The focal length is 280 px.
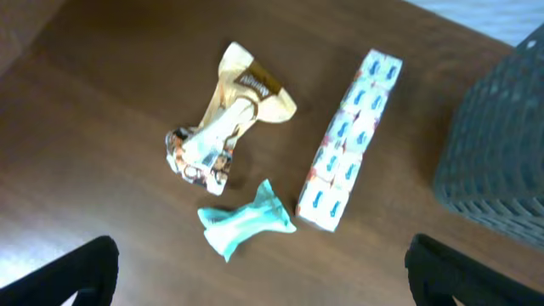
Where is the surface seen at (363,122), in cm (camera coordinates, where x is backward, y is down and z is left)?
(-38.7, -4.3, -12.7)

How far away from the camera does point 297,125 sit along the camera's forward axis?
1.495 ft

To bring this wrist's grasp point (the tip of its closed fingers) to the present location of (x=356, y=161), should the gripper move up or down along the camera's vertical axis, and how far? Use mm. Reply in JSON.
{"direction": "up", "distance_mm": 23}

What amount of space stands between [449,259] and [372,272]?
1.238ft

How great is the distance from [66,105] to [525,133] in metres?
0.614

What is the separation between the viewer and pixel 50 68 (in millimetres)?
469

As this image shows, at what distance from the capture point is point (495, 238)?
418 millimetres

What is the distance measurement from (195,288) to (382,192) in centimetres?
31.5

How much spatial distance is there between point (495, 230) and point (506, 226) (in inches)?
3.12

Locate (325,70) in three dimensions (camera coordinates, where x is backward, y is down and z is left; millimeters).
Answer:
(-483, -145, -93)

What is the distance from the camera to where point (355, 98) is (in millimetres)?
395

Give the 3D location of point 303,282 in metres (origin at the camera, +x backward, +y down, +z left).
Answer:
(-0.396, 0.186, -0.044)

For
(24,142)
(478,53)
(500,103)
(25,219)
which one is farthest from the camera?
(478,53)

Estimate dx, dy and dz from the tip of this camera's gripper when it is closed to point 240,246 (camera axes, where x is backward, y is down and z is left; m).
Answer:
(-0.310, 0.103, 0.047)

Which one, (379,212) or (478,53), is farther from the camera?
(478,53)

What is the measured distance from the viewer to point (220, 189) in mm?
399

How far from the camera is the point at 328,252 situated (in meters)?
0.407

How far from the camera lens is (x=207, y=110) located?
1.484 feet

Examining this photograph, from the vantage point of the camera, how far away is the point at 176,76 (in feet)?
1.546

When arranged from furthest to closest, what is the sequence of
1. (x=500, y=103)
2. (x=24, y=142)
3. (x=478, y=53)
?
(x=478, y=53)
(x=24, y=142)
(x=500, y=103)

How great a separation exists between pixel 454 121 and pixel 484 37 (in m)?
0.214

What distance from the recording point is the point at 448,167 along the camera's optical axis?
1.292ft

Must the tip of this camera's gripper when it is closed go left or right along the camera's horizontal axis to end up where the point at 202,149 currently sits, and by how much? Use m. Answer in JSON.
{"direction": "left", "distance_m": 0.101}

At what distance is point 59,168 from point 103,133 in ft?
0.273

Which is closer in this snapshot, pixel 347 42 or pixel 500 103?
pixel 500 103

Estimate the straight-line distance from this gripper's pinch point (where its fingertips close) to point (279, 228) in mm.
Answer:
296
